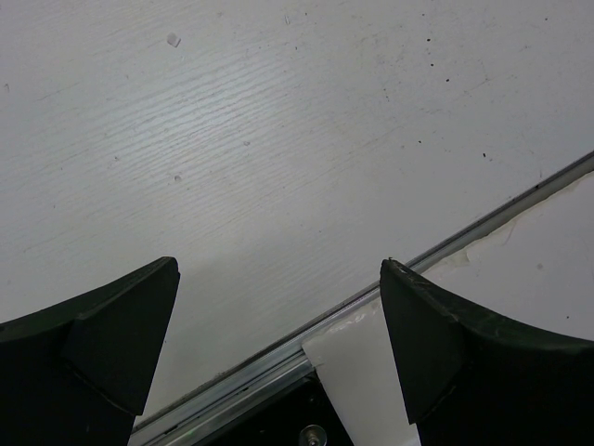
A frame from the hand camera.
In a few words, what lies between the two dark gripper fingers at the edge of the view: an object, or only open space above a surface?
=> Only open space above a surface.
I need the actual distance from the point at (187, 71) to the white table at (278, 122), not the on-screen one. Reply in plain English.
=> My estimate is 7.3 centimetres.
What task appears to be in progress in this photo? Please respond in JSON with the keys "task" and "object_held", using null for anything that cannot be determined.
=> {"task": null, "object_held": null}
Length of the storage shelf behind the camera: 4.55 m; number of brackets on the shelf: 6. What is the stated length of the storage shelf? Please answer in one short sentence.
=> The storage shelf is stated to be 4.55 m long.
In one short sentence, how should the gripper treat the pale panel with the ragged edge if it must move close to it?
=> It should approach slowly and avoid catching or scraping the ragged edge.
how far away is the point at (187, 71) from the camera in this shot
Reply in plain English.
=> It's 25.4 centimetres away.
